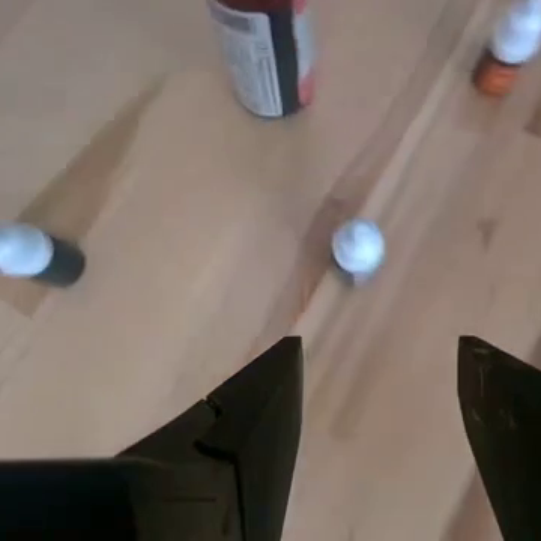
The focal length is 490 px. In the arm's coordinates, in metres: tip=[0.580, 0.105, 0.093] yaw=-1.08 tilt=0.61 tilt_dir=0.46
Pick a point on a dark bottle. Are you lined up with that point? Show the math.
Dark bottle: pixel (27, 253)
Going straight down, the gripper lands at: (359, 374)
Error right in the image ≈ -0.115 m
Error up in the image ≈ 0.038 m
Image right, in the arm's axes = (cos(yaw), sin(yaw)) = (cos(-1.08), sin(-1.08)) = (0.471, -0.882)
Image up, in the arm's axes = (-sin(yaw), cos(yaw)) = (0.882, 0.471)
Move = error right × image right + error up × image up = -0.115 × (0.471, -0.882) + 0.038 × (0.882, 0.471) = (-0.021, 0.119) m
Goal = tip + move = (0.580, 0.105) + (-0.021, 0.119) = (0.559, 0.224) m
Distance to move = √((-0.021)² + 0.119²) = 0.121 m
Lined up (within 0.02 m)? 0.121 ≥ 0.02, so no
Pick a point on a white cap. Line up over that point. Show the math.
White cap: pixel (358, 248)
Going straight down, the gripper lands at: (359, 374)
Error right in the image ≈ -0.002 m
Error up in the image ≈ 0.042 m
Image right, in the arm's axes = (cos(yaw), sin(yaw)) = (cos(-1.08), sin(-1.08)) = (0.471, -0.882)
Image up, in the arm's axes = (-sin(yaw), cos(yaw)) = (0.882, 0.471)
Move = error right × image right + error up × image up = -0.002 × (0.471, -0.882) + 0.042 × (0.882, 0.471) = (0.036, 0.022) m
Goal = tip + move = (0.580, 0.105) + (0.036, 0.022) = (0.616, 0.127) m
Distance to move = √(0.036² + 0.022²) = 0.042 m
Lined up already (within 0.02 m)? 0.042 ≥ 0.02, so no
